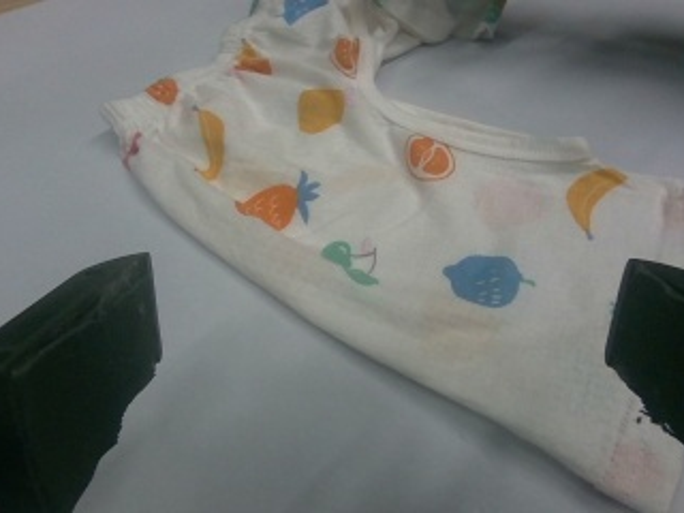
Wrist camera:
[request] Estimate the distance that separates the garment near (400,214) and the surface at (546,278). Answer in a sentence.
[reply] It's about 6.6 cm.
[request] Which is the closer of the two, the surface at (227,63) or the garment near (400,214)? Tell me briefly.
[reply] Should be the garment near (400,214).
[request] For this image, determine the depth of the surface at (60,358). Tell me briefly.
[reply] Somewhere near 6.1 cm.
[request] How far off is the surface at (653,394) from whoever took this picture? Answer in a sentence.
[reply] The depth is 7.9 cm.
